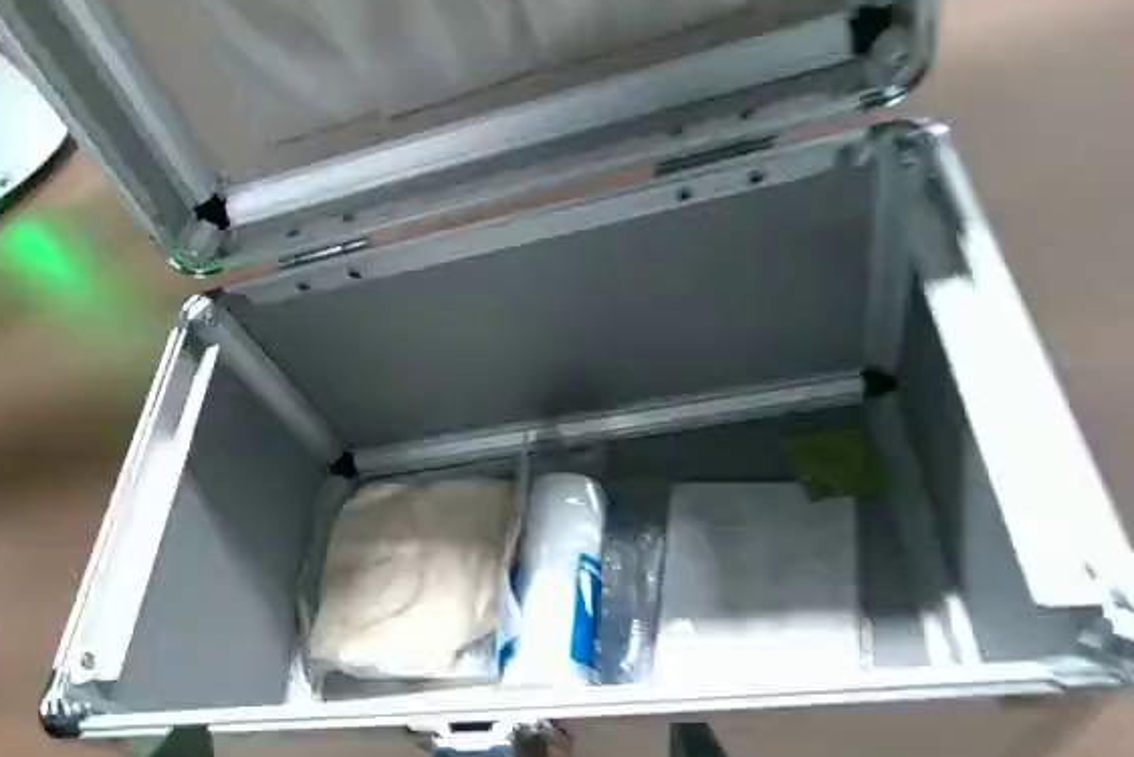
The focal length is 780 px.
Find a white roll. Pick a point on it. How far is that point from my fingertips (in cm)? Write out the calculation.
Where the fingertips would meet: at (448, 733), depth ≈ 15.6 cm
White roll: at (549, 642), depth ≈ 26.4 cm
Forward = object depth - fingertip depth = 26.4 - 15.6 = 10.8 cm
Right of the fingertips ≈ 2.8 cm
Down from the fingertips ≈ 0.7 cm
Straight-line distance = √(forward² + right² + down²) = √(10.8² + 2.8² + 0.7²) = 11.2 cm
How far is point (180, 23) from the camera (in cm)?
24.0
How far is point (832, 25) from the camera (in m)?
0.23
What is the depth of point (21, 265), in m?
0.62
